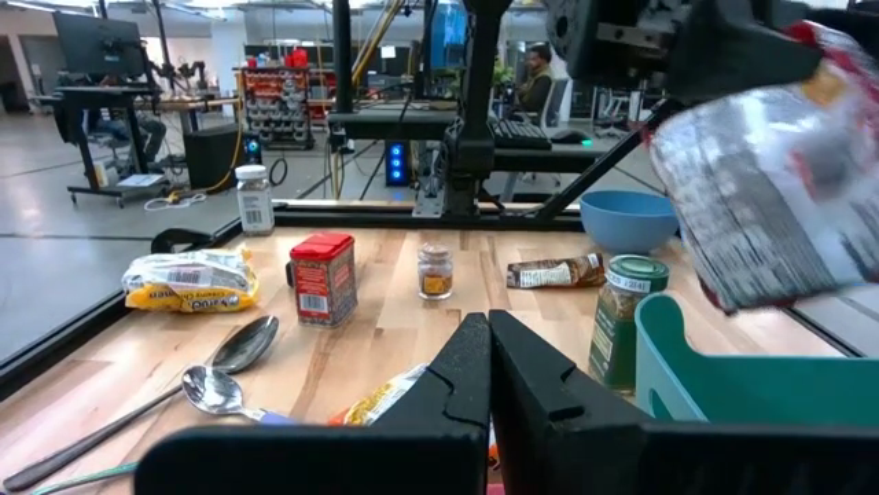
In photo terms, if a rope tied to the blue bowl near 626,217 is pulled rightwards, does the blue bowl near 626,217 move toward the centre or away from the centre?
away from the centre
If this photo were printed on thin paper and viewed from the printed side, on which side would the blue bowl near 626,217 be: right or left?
right
